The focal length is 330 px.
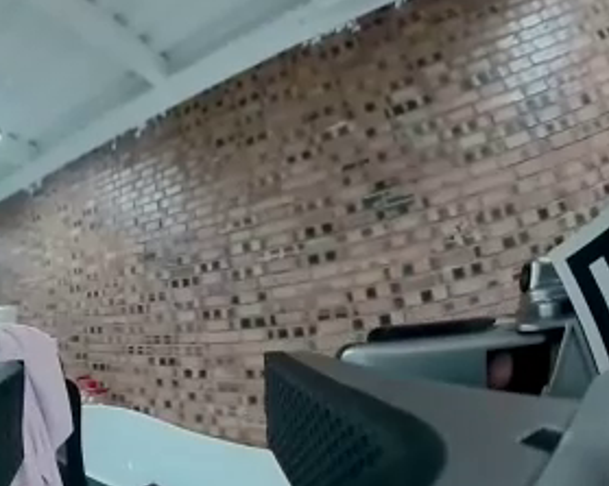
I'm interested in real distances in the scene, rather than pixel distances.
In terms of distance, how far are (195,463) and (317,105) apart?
1.808 metres

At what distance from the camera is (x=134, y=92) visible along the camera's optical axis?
87.05 inches

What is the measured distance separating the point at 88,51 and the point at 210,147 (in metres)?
1.129

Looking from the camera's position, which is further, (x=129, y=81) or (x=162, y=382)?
(x=129, y=81)

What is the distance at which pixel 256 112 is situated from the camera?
1.727 m

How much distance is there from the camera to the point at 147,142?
1912 millimetres

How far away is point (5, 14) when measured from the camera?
1.038m

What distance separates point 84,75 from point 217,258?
1.702 m

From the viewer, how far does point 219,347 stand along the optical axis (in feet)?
5.393

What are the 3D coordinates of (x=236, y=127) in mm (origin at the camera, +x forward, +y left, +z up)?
(1751, 343, 641)

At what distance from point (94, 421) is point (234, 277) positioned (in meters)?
1.179

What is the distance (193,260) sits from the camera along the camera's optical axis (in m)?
1.731

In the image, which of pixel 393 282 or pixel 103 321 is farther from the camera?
pixel 103 321

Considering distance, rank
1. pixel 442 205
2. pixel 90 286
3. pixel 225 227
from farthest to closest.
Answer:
pixel 90 286 > pixel 225 227 > pixel 442 205

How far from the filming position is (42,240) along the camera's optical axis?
211.7cm

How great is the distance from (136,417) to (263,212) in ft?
4.547

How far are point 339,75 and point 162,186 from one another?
46.61 inches

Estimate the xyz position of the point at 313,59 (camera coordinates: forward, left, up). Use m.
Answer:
(1.675, -0.106, 0.958)

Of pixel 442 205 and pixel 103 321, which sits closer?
pixel 442 205

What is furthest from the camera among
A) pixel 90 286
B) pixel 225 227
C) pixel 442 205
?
pixel 90 286

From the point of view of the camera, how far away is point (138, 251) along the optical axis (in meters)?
1.833

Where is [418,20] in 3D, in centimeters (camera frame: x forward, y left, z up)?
(155.9, -66.2, 106.4)

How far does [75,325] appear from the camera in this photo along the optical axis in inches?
75.65
